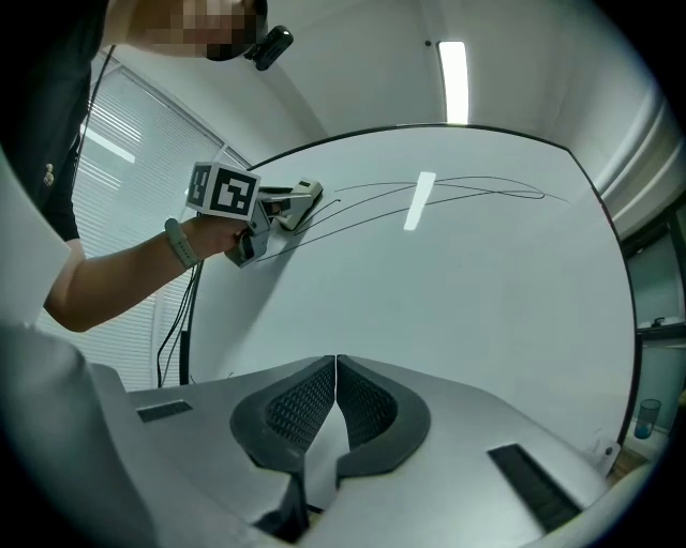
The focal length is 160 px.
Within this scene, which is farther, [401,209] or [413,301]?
[401,209]

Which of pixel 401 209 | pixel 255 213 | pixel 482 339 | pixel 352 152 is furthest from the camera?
pixel 352 152

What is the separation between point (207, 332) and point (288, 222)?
0.349m

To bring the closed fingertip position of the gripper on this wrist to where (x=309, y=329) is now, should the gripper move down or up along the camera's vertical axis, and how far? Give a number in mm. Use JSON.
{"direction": "down", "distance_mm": 38}

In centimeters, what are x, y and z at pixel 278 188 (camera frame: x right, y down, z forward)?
(-13.2, -17.2, 29.6)

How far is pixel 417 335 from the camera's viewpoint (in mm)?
201

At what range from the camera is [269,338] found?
0.268 m

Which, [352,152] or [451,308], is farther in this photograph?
[352,152]

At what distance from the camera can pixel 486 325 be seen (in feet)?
0.567

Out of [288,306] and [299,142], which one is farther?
[299,142]

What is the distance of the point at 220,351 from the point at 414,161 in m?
0.604

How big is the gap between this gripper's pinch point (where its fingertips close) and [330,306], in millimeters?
145

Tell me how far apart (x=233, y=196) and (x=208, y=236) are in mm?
74

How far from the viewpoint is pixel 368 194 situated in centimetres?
29.5

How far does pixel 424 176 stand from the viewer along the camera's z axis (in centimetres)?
27.0

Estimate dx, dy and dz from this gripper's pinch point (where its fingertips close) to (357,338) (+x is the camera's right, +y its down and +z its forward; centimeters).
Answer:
(2.8, 4.2, 11.7)

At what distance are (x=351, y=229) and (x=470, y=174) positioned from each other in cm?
26.6

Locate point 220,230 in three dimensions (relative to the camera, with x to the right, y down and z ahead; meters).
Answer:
(-0.181, -0.063, 0.202)

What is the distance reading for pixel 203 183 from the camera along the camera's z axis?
148 millimetres

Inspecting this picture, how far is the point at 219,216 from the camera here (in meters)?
0.193

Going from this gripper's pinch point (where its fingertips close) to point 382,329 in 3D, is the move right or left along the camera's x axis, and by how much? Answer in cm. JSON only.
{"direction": "right", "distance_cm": 6.2}

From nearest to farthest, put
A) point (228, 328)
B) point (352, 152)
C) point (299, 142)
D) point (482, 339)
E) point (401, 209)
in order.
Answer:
point (482, 339) → point (401, 209) → point (228, 328) → point (352, 152) → point (299, 142)

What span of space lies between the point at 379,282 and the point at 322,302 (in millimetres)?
97

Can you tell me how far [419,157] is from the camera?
0.288 metres

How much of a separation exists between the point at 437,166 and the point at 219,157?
1443 millimetres

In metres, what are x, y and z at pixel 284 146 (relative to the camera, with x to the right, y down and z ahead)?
(-0.649, -1.421, 1.478)

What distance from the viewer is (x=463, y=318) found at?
187mm
